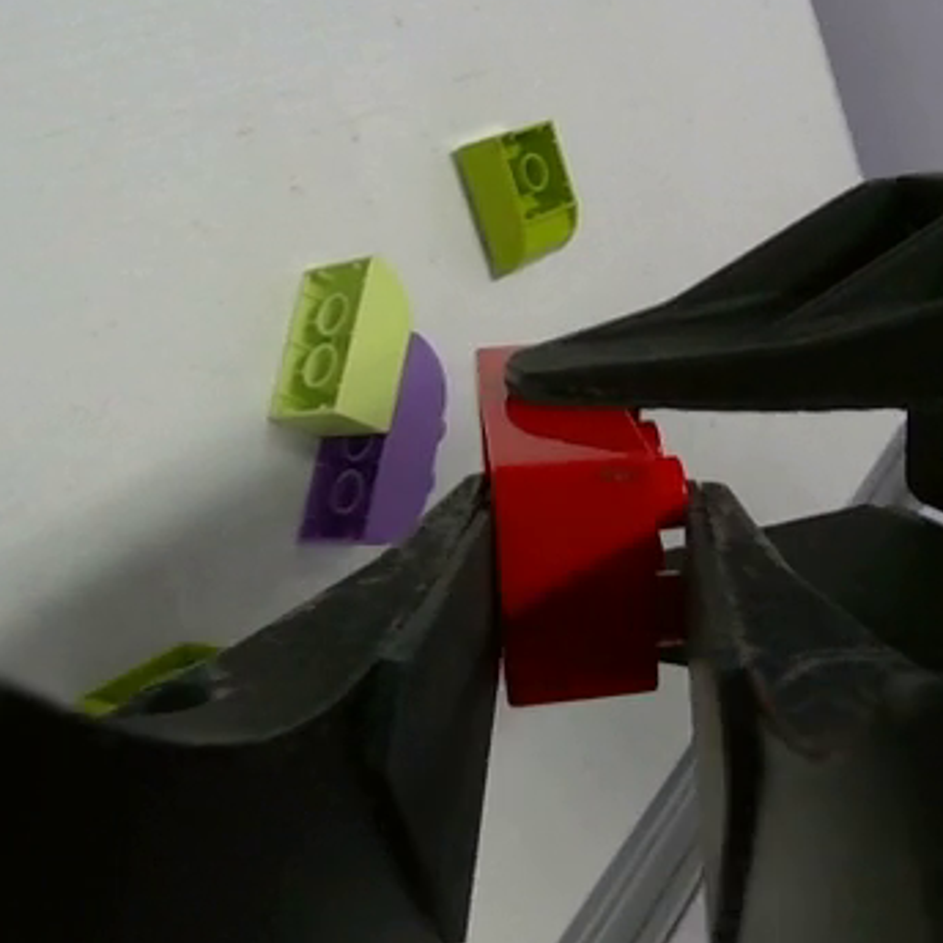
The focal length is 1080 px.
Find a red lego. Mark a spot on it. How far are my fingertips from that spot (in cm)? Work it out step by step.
Where the fingertips would meet: at (596, 504), depth ≈ 14.9 cm
Red lego: at (585, 483), depth ≈ 12.9 cm
Forward = object depth - fingertip depth = 12.9 - 14.9 = -2.0 cm
Right of the fingertips ≈ -0.1 cm
Down from the fingertips ≈ -0.5 cm
Distance = √(forward² + right² + down²) = √((-2.0)² + (-0.1)² + (-0.5)²) = 2.1 cm
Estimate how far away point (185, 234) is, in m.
0.293
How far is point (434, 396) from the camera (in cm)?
32.1
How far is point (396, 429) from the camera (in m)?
0.308
